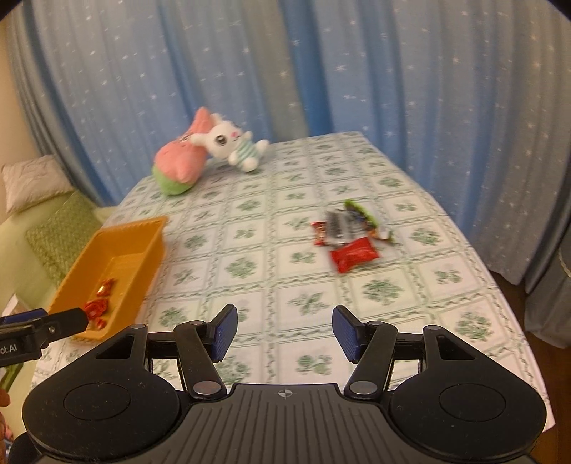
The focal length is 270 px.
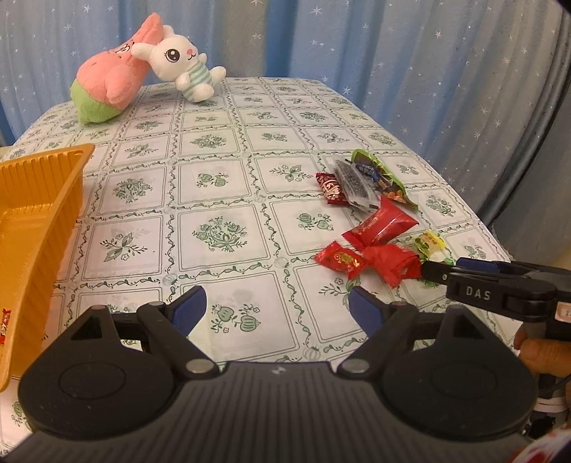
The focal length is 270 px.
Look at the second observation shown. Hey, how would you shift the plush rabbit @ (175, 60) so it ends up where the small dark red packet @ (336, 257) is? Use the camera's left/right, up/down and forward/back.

24.1 centimetres right, 33.3 centimetres down, 15.5 centimetres back

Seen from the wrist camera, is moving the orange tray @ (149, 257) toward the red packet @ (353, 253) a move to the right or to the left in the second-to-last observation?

right

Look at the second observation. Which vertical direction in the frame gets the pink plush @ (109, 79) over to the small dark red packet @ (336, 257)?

down

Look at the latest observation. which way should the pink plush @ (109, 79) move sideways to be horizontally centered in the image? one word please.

right

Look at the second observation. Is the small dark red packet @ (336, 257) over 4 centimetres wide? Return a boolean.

false

